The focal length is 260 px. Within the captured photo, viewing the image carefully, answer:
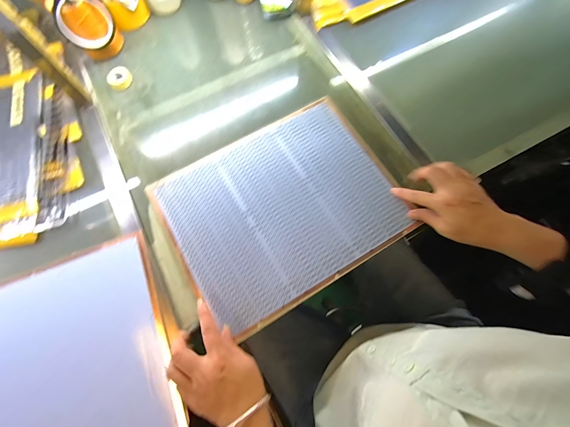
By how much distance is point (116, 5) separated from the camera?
52.2 centimetres

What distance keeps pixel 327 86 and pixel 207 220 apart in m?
0.347

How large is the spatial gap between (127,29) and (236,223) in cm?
49.7

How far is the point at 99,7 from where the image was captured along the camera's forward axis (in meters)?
0.469

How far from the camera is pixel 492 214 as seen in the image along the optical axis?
1.149ft

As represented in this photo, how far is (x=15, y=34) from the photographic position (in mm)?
366

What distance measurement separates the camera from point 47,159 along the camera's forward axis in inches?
17.77

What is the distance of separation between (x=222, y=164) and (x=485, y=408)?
0.444 meters

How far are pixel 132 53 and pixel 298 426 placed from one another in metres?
0.818

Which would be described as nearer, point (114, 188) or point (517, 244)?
point (517, 244)

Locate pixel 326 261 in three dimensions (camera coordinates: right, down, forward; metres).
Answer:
(0.065, 0.076, 0.411)

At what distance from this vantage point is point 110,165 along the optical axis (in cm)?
46.5

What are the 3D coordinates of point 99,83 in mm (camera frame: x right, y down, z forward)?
(-368, -259, 514)

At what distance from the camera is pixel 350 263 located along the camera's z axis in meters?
0.410

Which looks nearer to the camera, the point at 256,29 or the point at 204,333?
the point at 204,333

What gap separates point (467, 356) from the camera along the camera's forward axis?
0.783ft

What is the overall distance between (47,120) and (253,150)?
38.5 cm

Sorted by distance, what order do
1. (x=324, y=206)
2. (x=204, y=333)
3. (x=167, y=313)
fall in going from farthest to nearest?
(x=324, y=206), (x=167, y=313), (x=204, y=333)

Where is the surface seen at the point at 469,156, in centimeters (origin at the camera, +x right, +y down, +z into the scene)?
(106.5, -33.1, 149.3)

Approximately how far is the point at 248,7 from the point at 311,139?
1.236ft

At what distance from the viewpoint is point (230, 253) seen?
0.413 meters

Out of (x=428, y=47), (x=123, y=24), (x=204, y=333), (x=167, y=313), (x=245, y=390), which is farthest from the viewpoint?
(x=428, y=47)

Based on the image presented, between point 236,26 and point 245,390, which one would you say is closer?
point 245,390
